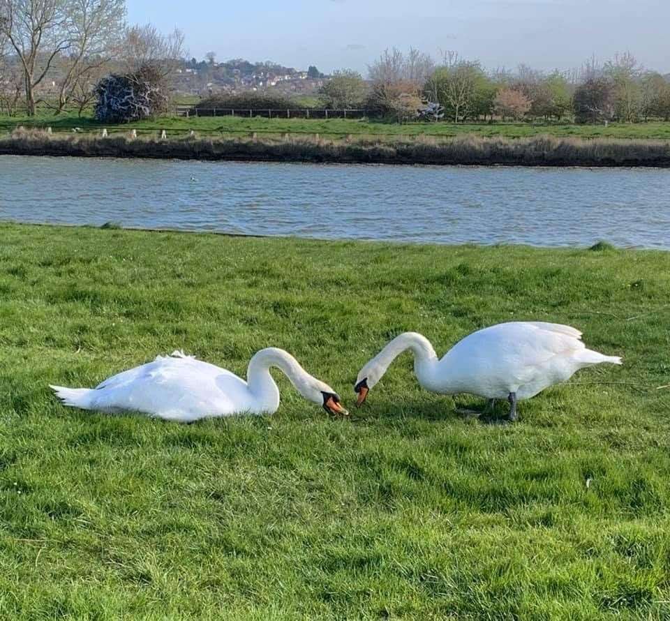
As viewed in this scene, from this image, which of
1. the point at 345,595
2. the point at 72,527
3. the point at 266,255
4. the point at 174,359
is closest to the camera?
the point at 345,595

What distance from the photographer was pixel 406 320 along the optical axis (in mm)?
9414

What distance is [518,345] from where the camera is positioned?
6.42 metres

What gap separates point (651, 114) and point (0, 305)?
230 ft

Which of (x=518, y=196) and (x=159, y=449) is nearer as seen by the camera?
(x=159, y=449)

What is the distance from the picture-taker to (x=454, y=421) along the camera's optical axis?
6367mm

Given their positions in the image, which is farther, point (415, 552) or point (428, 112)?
point (428, 112)

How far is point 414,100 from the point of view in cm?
7081

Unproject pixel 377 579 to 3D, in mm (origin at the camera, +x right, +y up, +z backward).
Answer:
(214, -1343, -3758)

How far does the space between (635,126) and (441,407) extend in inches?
2426

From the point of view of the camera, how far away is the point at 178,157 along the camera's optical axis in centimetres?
5019

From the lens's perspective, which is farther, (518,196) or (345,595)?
(518,196)

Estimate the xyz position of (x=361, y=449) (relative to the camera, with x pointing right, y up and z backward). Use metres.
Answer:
(0.20, -1.02, -5.52)

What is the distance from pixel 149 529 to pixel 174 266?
811cm

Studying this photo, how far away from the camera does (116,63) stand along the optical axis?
75.5 metres

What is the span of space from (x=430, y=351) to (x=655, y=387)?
2303 mm

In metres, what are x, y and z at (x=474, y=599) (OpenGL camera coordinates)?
(0.66, -1.37, -3.58)

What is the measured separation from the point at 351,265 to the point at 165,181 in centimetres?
2542

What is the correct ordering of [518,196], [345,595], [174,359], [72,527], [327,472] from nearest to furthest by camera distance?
[345,595], [72,527], [327,472], [174,359], [518,196]

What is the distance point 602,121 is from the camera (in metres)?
67.1

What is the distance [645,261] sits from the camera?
13547 mm

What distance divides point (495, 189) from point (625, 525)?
104 ft

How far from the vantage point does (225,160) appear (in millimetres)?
48812
